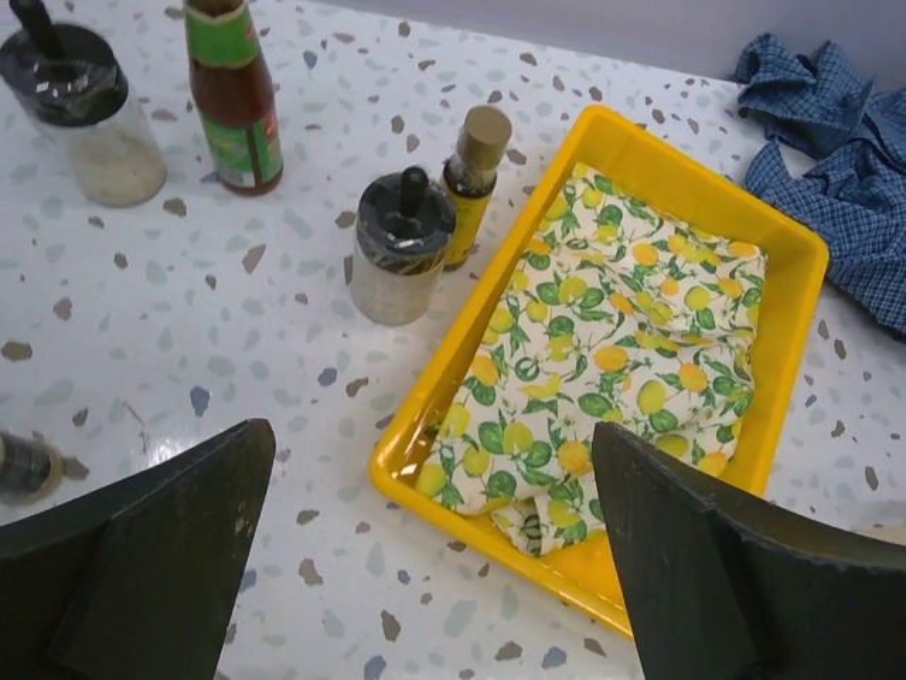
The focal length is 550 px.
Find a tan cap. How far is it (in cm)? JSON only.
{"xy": [486, 131], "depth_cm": 32.4}
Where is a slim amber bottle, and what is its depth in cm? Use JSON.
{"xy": [470, 170], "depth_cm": 34.6}
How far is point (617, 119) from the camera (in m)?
0.472
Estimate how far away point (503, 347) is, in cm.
41.0
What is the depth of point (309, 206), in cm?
45.3
